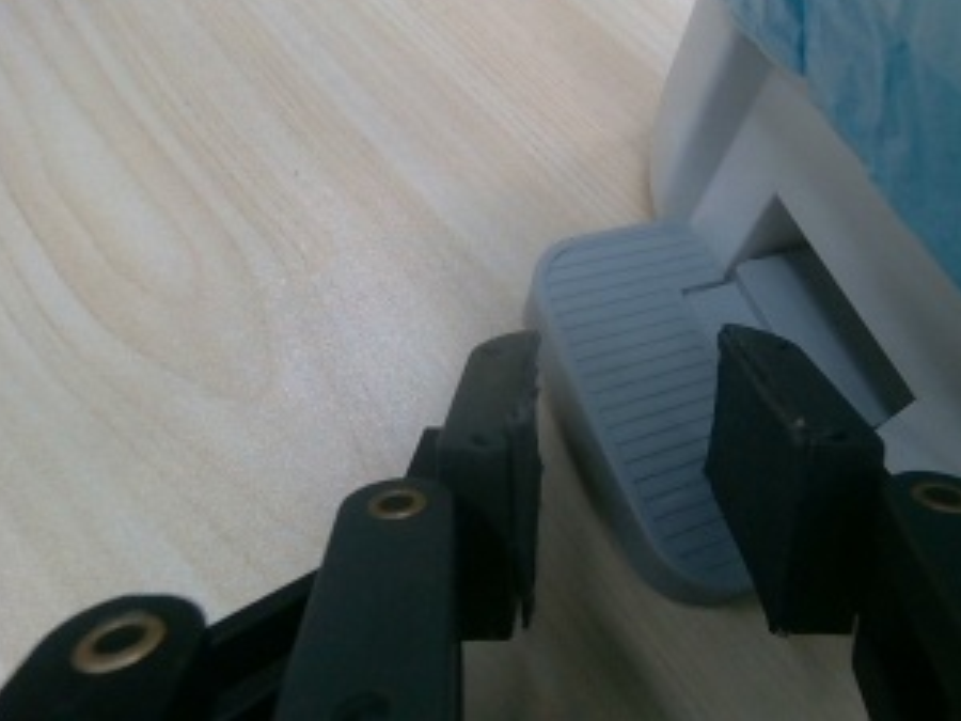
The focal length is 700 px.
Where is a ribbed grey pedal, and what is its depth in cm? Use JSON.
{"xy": [626, 350], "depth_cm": 11.0}
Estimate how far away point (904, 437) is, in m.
0.098
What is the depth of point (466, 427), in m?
0.072
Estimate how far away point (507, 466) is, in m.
0.069
